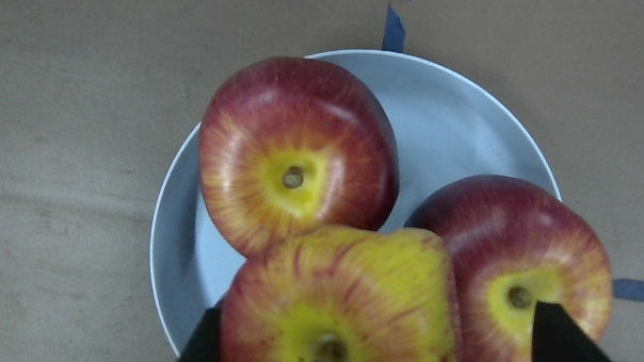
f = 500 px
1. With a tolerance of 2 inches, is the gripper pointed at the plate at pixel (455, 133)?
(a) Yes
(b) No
(b) No
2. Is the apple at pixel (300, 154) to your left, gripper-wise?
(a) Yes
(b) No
(a) Yes
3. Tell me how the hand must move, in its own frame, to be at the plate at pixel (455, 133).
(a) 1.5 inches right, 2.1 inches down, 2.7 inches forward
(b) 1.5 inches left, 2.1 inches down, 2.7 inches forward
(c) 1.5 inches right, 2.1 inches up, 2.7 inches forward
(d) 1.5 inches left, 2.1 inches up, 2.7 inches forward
(c) 1.5 inches right, 2.1 inches up, 2.7 inches forward
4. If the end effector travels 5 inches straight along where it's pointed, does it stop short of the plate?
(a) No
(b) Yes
(a) No
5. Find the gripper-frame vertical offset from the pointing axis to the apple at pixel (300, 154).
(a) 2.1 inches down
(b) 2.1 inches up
(b) 2.1 inches up
